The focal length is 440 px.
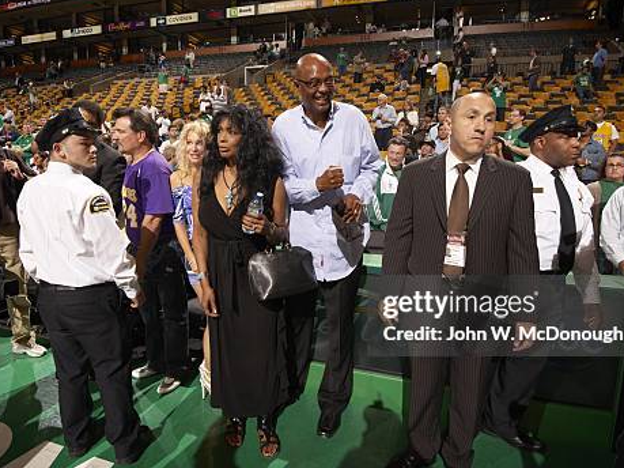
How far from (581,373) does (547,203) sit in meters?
1.16

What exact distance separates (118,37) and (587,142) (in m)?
30.5

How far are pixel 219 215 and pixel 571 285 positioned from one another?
1979 mm

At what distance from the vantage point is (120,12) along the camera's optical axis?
2826cm

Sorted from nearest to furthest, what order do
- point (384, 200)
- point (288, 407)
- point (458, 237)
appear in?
point (458, 237) → point (288, 407) → point (384, 200)

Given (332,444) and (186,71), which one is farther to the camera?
(186,71)

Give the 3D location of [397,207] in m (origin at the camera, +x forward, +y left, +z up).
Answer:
(2.01, -0.38, 0.12)

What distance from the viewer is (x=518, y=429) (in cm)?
234

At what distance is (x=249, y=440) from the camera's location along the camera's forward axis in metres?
2.36

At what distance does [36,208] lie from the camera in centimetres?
198

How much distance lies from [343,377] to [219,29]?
3010 centimetres

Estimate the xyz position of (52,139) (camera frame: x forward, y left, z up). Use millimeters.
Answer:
(1992, 1205, 438)

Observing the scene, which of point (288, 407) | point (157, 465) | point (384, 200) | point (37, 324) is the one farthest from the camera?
point (384, 200)

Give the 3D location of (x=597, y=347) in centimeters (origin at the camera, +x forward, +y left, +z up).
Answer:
(260, -161, -64)

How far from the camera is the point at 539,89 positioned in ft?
44.4

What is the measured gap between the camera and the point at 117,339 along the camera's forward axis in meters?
2.12

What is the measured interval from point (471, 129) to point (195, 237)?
136 cm

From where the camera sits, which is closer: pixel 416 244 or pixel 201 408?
pixel 416 244

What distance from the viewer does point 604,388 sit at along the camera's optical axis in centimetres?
255

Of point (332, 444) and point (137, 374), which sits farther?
point (137, 374)

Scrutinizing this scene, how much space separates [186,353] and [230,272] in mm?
1072

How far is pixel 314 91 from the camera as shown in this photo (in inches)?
84.8

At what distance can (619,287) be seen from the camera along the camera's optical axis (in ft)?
7.75
